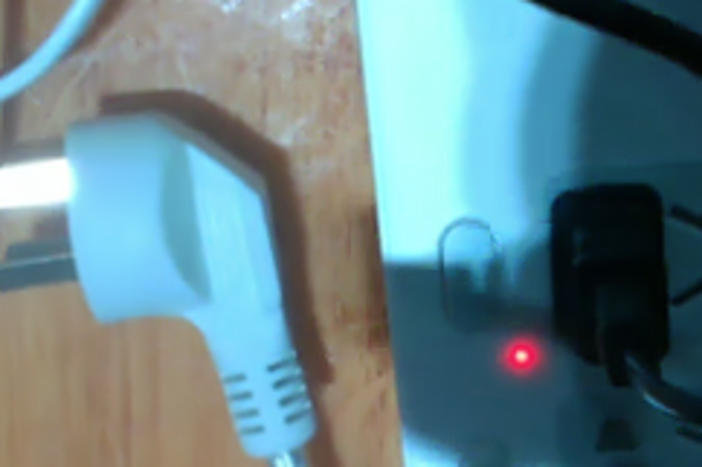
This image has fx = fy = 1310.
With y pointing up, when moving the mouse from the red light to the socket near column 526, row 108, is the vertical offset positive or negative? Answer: positive
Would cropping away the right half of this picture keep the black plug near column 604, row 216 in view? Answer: no
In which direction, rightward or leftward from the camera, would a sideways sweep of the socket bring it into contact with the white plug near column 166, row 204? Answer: leftward
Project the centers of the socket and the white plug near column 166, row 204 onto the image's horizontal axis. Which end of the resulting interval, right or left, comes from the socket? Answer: right
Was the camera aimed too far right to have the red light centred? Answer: no
